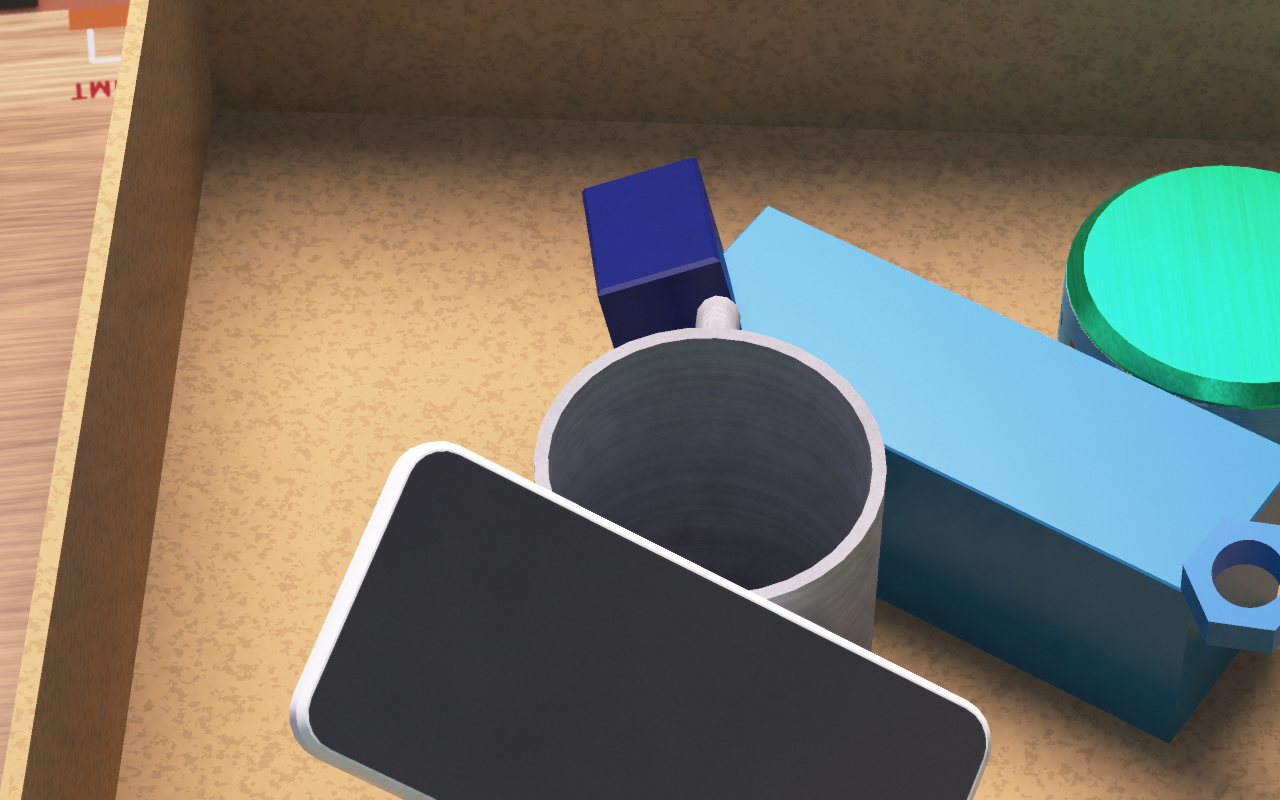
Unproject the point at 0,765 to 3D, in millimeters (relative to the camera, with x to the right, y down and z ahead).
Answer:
(-149, 85, 1014)

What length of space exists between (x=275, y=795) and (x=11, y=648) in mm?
81

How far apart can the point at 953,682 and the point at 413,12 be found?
0.791 feet

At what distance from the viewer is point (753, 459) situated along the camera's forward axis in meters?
0.965

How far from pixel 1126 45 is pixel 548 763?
354 mm

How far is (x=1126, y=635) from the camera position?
39.53 inches

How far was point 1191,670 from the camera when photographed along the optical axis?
1.008 m

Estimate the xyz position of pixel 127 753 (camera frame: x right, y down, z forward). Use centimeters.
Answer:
(-12.0, 8.3, 101.3)

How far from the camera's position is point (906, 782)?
2.927 feet

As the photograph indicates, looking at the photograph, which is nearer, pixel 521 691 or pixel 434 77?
pixel 521 691

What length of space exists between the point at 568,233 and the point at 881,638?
15.8 cm

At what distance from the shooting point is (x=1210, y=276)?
3.540 ft

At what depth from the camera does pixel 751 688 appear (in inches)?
34.70

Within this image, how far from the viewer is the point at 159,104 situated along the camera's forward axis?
1.047 meters

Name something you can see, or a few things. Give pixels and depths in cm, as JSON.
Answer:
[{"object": "phone", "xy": [596, 666], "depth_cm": 87.0}, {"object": "block", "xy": [654, 250], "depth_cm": 101.0}]

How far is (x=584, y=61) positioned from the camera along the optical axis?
115.1cm

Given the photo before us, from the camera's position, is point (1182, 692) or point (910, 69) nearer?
point (1182, 692)

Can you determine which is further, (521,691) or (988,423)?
(988,423)
